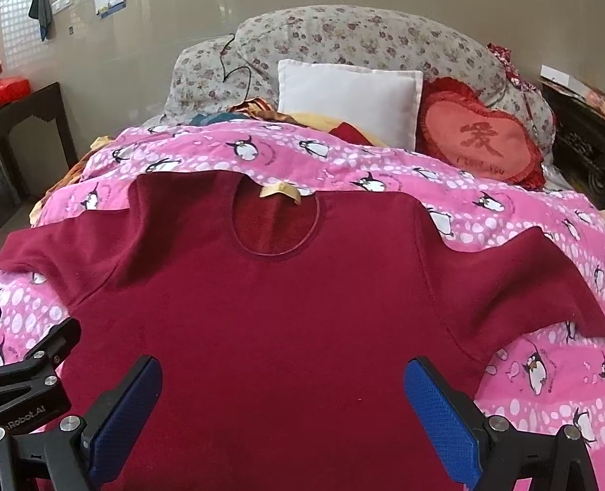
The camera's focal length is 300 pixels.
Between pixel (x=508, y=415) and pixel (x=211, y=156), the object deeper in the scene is pixel (x=211, y=156).
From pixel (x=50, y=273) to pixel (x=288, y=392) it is 30 cm.
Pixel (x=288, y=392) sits 21 cm from the camera.
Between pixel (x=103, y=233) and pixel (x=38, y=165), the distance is 200 cm.
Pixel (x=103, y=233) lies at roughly 30 cm from the camera.
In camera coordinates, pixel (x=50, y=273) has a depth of 26 cm.
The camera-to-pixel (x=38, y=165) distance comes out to 142 cm.
